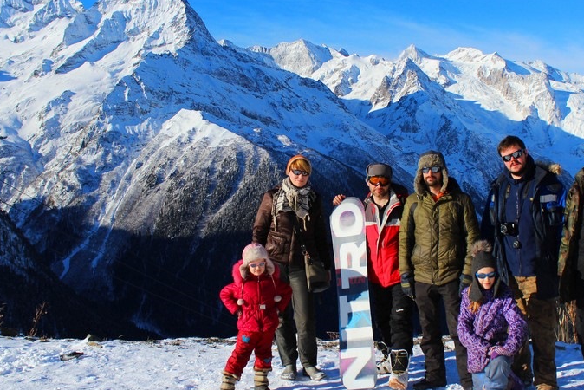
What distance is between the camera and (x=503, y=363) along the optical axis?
6834 mm

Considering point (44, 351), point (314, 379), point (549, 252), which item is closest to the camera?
point (549, 252)

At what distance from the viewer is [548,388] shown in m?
7.05

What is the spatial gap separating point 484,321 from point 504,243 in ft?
3.31

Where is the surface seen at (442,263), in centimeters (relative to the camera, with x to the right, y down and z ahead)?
(189, 87, 760)

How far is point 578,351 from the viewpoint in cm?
994

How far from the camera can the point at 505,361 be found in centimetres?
684

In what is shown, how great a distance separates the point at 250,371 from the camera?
941cm

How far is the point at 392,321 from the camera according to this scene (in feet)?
27.6

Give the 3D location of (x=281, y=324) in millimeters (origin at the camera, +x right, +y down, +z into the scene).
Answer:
(-147, 1883, 8978)

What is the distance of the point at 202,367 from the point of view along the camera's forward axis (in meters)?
9.65

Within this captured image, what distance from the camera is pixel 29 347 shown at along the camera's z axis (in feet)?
35.0

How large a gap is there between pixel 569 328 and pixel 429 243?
1103cm

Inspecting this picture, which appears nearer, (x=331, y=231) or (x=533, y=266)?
(x=533, y=266)

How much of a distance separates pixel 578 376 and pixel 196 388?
17.4 ft

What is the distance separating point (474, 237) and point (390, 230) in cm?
134

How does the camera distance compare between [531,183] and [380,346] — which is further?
[380,346]

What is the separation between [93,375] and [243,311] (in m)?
2.80

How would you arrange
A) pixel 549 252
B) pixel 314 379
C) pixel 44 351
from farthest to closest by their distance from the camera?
pixel 44 351
pixel 314 379
pixel 549 252

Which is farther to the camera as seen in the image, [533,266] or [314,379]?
[314,379]

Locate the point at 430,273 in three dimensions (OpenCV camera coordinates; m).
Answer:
(1.76, 1.00, 7.69)

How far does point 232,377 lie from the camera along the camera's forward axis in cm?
775

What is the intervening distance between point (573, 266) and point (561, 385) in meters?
2.20
